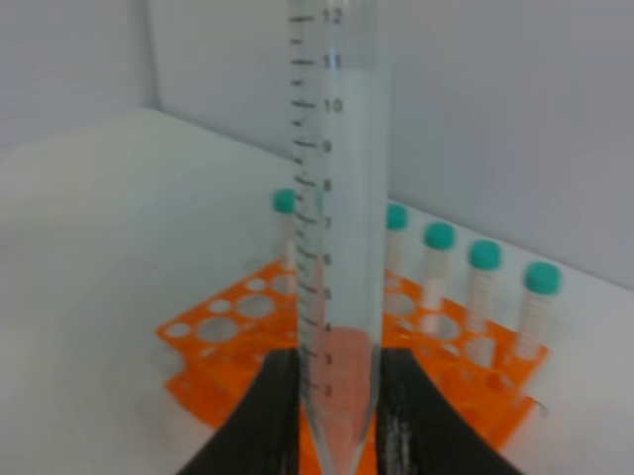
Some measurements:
[request] Would the test tube located at column 542, row 277 sit on the right once the photo is rotated through 180 degrees?
[reply] no
[request] To reach the test tube located at column 542, row 277 from the image centre, should the gripper move away from or towards the image's left edge?
[reply] away from
